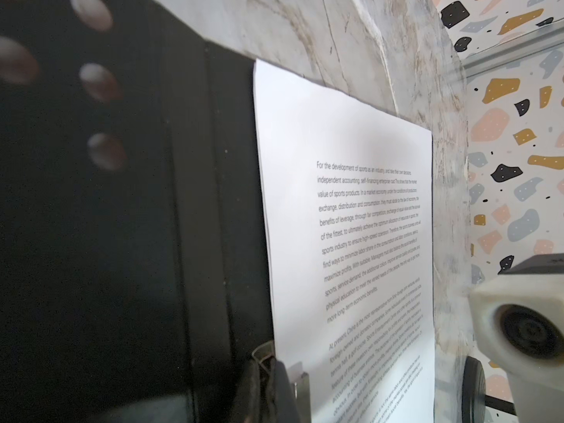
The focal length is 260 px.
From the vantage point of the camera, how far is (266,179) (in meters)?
0.102

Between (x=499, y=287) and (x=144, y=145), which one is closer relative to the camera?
(x=144, y=145)

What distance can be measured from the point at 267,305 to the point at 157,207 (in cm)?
5.4

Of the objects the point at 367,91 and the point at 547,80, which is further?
the point at 547,80

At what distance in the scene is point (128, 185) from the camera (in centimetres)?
6.6

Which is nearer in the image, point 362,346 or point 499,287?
point 499,287

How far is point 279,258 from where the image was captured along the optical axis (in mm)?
105

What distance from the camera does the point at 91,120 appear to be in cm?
6.1

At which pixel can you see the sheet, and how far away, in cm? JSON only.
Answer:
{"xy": [343, 146], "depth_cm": 14.9}

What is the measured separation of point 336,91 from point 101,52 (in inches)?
4.54

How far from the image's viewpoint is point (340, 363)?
0.446ft

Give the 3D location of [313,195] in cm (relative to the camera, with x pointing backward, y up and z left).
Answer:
(-12.4, 0.6, -1.4)

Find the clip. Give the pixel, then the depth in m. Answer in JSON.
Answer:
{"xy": [263, 354], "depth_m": 0.096}

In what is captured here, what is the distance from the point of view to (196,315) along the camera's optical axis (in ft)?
0.251

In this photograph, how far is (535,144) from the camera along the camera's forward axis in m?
0.510

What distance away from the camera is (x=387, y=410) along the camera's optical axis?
0.181 m

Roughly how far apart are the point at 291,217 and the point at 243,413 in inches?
2.66

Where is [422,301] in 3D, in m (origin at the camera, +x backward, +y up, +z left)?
(-0.254, -0.081, -0.134)
